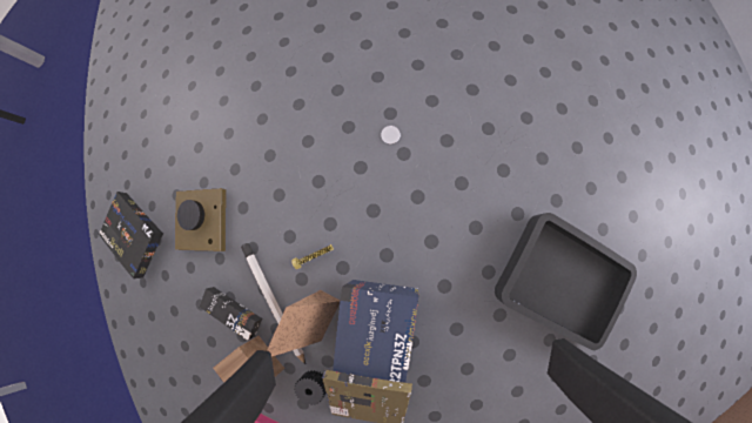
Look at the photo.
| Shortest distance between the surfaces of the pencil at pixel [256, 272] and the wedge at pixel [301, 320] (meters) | 0.008 |
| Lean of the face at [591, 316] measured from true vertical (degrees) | 88 |
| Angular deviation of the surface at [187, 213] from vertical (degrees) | 90 |
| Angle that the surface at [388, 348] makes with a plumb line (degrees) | 90 |
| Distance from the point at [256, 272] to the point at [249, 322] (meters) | 0.054 |
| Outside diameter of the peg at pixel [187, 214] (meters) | 0.034 |
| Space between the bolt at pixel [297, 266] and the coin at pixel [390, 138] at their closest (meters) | 0.115 |
